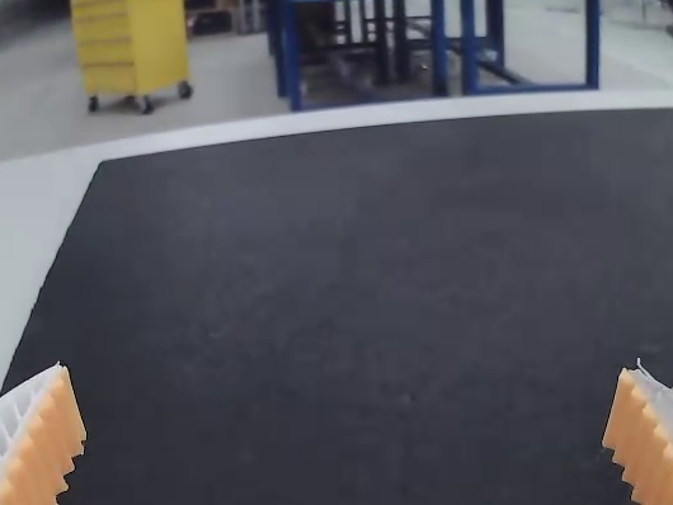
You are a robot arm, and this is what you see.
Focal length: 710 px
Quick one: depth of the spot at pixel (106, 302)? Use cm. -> 56.4cm
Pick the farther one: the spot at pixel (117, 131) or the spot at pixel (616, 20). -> The spot at pixel (616, 20)
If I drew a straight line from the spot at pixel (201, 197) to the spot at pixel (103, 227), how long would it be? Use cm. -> 11.7cm
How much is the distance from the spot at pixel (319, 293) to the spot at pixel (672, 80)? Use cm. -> 497.3cm
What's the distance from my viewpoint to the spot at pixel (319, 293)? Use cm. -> 55.6cm
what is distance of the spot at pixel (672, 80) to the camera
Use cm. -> 460.3cm
